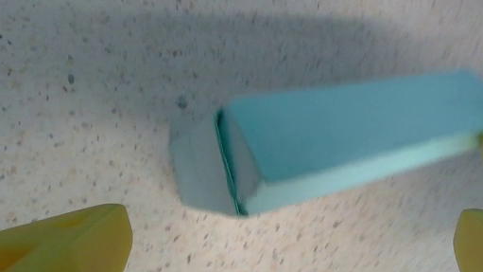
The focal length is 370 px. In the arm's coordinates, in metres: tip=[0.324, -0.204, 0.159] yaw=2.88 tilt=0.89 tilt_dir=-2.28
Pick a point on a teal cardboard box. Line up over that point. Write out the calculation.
Teal cardboard box: pixel (273, 150)
Spot straight below the gripper: (221, 217)
Error right in the picture ≈ 0.008 m
Error up in the picture ≈ 0.023 m
Picture right, in the arm's axes = (cos(yaw), sin(yaw)) = (cos(2.88), sin(2.88)) = (-0.966, 0.259)
Picture up, in the arm's axes = (-sin(yaw), cos(yaw)) = (-0.259, -0.966)
Move = error right × picture right + error up × picture up = 0.008 × (-0.966, 0.259) + 0.023 × (-0.259, -0.966) = (-0.014, -0.020) m
Goal = tip + move = (0.324, -0.204) + (-0.014, -0.020) = (0.310, -0.224) m
Distance to move = √((-0.014)² + (-0.020)²) = 0.024 m
Already lined up (within 0.02 m)? 0.024 ≥ 0.02, so no
